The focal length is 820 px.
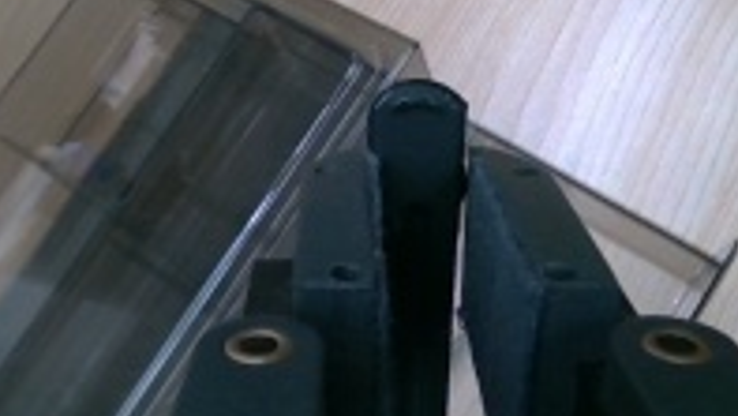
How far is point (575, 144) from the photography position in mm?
287

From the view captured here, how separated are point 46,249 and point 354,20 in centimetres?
16.9

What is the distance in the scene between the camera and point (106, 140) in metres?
0.308

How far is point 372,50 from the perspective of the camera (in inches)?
7.71

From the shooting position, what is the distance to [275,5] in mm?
208

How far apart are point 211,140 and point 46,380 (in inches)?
4.21

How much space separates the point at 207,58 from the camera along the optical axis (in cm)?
31.1

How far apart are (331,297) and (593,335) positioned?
25mm

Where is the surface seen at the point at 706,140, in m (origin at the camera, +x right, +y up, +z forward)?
(0.114, 0.023, 0.279)

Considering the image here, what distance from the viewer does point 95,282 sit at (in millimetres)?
302

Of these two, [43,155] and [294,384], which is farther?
[43,155]

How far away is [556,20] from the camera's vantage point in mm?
301

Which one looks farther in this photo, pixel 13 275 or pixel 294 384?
pixel 13 275

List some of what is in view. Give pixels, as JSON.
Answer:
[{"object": "clear lip", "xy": [649, 256]}]

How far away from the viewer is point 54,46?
27.1 centimetres

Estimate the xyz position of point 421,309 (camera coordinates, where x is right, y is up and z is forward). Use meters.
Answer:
(0.007, -0.014, 0.112)

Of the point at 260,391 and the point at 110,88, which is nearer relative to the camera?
the point at 260,391

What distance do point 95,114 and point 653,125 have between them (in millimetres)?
202
